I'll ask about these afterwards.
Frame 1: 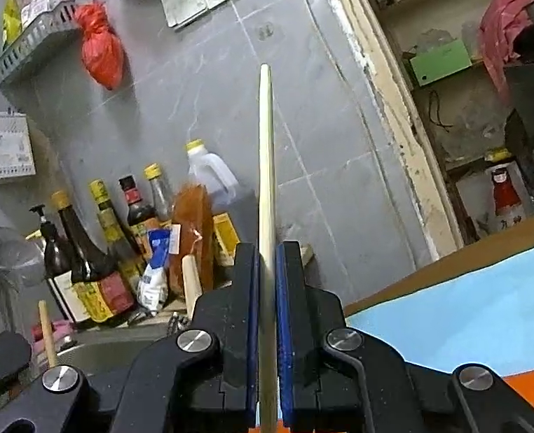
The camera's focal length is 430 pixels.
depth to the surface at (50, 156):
35.7 inches
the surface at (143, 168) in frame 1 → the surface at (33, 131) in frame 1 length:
12.1 inches
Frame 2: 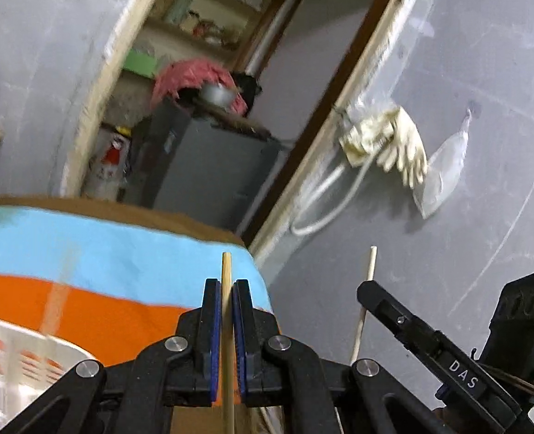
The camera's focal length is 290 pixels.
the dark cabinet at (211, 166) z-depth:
47.1 inches
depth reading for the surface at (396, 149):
29.6 inches
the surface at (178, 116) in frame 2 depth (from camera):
44.5 inches
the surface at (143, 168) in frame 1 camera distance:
34.1 inches
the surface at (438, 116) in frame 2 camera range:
29.1 inches
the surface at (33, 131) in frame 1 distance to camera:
35.0 inches
